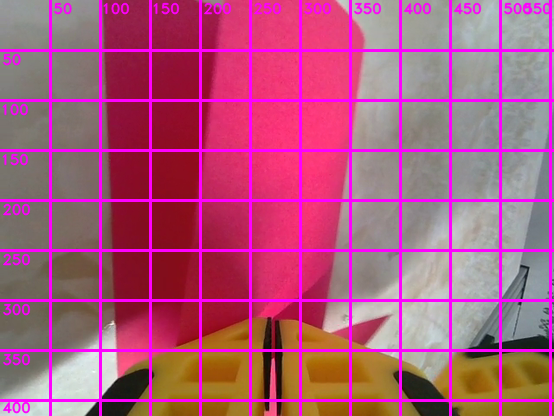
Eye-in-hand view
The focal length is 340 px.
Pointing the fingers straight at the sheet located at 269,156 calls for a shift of 0.1 inches left and 1.4 inches up.
